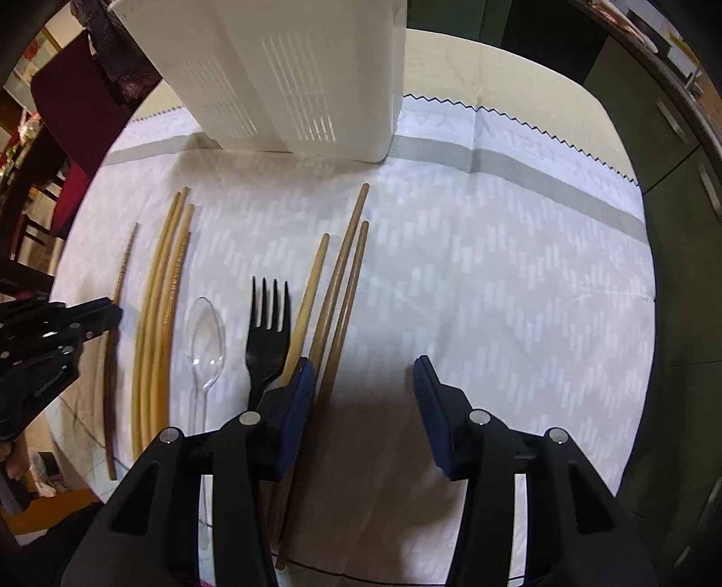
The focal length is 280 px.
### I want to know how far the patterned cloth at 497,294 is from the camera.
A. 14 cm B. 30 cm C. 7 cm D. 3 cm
A

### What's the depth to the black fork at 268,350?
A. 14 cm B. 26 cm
A

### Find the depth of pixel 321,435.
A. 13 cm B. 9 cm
A

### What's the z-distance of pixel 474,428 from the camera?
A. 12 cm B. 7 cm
B

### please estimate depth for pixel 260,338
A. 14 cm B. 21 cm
A

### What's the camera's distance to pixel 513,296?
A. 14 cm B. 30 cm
A

